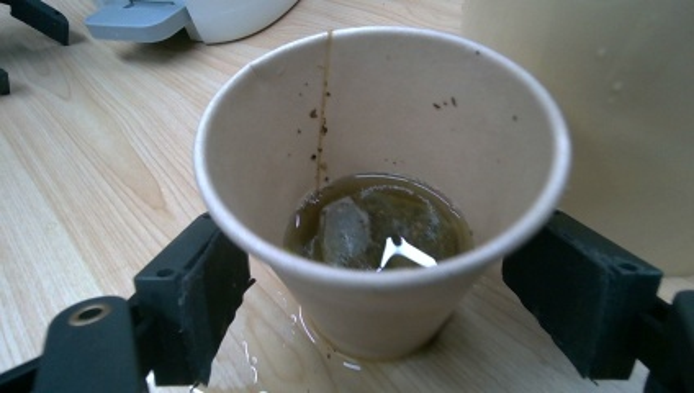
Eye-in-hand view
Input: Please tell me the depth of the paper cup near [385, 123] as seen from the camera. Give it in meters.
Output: 0.105 m
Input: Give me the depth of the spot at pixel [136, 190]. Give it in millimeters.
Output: 181 mm
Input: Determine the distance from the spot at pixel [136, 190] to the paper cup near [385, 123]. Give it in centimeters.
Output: 14.2 cm
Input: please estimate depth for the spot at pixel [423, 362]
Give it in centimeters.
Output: 12.1 cm
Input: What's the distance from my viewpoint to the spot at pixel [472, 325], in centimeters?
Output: 12.7 cm
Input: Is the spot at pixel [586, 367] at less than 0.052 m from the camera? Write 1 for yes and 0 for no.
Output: 0
